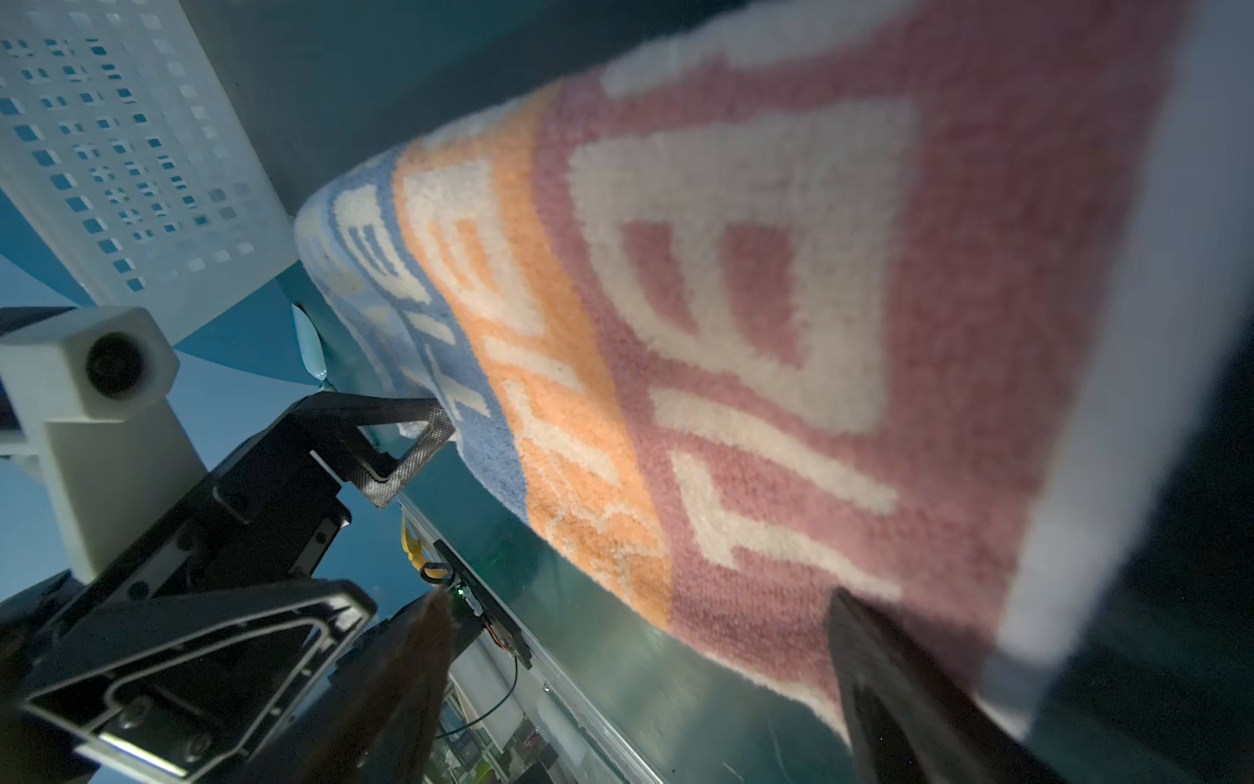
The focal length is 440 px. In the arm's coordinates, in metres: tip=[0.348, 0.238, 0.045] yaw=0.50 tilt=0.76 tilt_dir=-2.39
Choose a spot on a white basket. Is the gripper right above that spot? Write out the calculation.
White basket: pixel (132, 175)
Spot straight below the gripper: (690, 537)
Offset right in the image: about -0.335 m
Offset up in the image: about 0.031 m
Image right, in the arm's axes = (cos(yaw), sin(yaw)) = (cos(0.50), sin(0.50)) = (0.878, 0.479)
Image up, in the arm's axes = (-sin(yaw), cos(yaw)) = (-0.479, 0.878)
Move = offset right * image right + offset up * image up = -0.335 * (0.878, 0.479) + 0.031 * (-0.479, 0.878) = (-0.309, -0.133) m
New position = tip + move = (0.348, 0.238) + (-0.309, -0.133) = (0.039, 0.105) m
Length of the move = sqrt((-0.309)^2 + (-0.133)^2) = 0.336 m
Lined up (within 0.02 m)? 0.336 >= 0.02, so no
